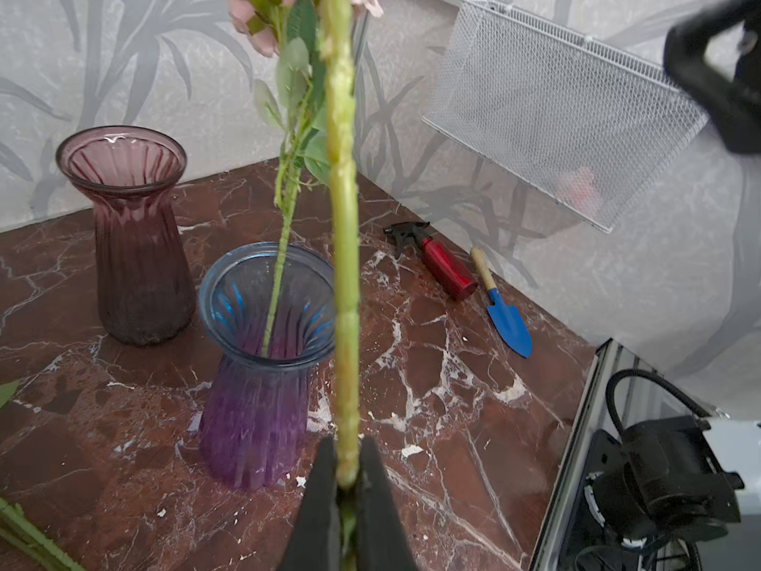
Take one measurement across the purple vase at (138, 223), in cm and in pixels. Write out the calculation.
Actual size ≈ 22.0 cm
Edge pixels: (112, 126), (170, 337)
Apparent size = √((170 − 112)² + (337 − 126)²) = 219 px
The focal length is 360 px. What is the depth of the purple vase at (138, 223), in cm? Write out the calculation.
Depth = focal length × actual size / apparent size = 360 × 22.0 / 219 = 36.2 cm
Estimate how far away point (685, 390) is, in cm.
61.1
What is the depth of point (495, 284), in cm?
64.8
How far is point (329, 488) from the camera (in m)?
0.074
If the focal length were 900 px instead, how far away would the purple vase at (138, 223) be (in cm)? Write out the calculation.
Depth = focal length × actual size / apparent size = 900 × 22.0 / 219 = 90.4 cm
